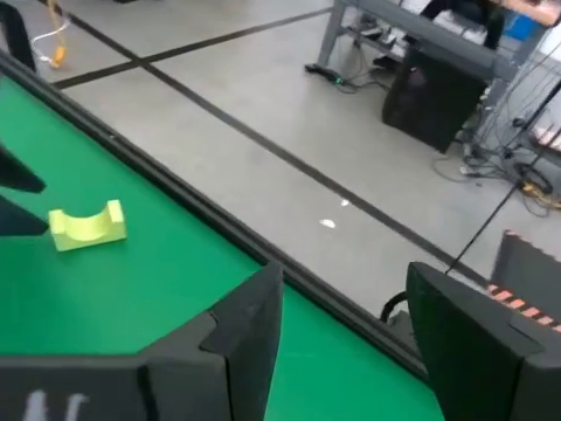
Taking the surface at column 49, row 157 as the closer one, how much farther is the surface at column 126, row 47? -> 1.82m
Is the surface at column 90, row 269 more than 0.2m from where the picture was taken? -> yes
need distance the surface at column 49, row 157 to the surface at column 382, row 346 -> 0.43m
Distance from camera to the surface at column 524, row 18 minus distance to the surface at column 382, row 346: what is it? -> 1.84m
depth from camera for the surface at column 285, row 152 -> 1.94m
